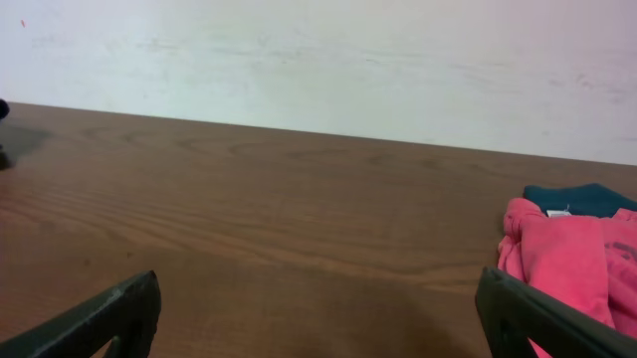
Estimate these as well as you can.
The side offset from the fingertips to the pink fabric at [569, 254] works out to 8.7 inches to the right.
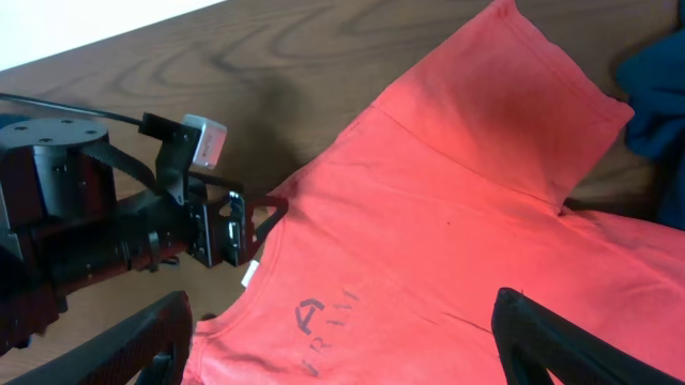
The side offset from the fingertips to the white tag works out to 4.4 inches to the left.
